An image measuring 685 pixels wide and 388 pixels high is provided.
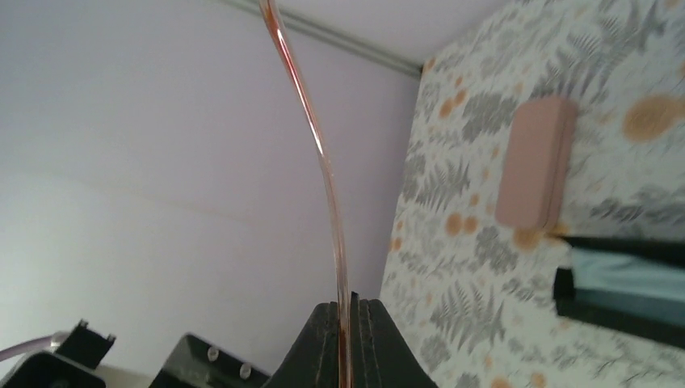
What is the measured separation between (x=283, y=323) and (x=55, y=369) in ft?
1.926

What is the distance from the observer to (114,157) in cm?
63.8

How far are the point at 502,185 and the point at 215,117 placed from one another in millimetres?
548

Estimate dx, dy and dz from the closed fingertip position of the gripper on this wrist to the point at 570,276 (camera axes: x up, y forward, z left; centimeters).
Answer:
(-4.8, 25.8, -23.1)

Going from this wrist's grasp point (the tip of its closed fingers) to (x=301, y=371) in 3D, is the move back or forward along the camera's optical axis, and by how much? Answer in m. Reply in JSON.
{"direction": "back", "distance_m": 0.037}

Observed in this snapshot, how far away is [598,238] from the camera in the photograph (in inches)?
12.08

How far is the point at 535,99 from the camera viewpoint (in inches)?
18.52

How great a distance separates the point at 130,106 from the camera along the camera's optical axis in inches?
25.53

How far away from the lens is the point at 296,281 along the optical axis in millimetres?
745

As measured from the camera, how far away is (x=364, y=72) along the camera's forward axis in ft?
2.678

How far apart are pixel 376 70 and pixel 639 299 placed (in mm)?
680

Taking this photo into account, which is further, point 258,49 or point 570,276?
point 258,49

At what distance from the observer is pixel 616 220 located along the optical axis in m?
0.339

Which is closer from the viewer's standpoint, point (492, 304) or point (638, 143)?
point (638, 143)

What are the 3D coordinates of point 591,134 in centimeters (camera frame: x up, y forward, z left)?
(7.0, 38.4, -27.7)

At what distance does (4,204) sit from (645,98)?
0.917 metres

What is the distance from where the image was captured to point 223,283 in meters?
0.695

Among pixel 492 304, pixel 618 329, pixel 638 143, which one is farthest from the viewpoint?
pixel 492 304

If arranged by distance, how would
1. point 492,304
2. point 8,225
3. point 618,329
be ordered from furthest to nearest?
1. point 8,225
2. point 492,304
3. point 618,329

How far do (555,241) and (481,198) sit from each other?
14.1cm

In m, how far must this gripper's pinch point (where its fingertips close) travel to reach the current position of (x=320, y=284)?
0.687

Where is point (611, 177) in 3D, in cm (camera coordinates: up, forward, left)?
(2.0, 35.3, -27.5)

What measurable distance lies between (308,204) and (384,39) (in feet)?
1.329

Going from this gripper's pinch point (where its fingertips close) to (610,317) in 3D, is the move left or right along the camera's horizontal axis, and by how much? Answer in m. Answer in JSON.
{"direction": "right", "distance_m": 0.230}

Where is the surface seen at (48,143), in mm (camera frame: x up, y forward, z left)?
(95, 607, 524)

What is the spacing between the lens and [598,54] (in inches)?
15.63

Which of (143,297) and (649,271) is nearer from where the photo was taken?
(649,271)
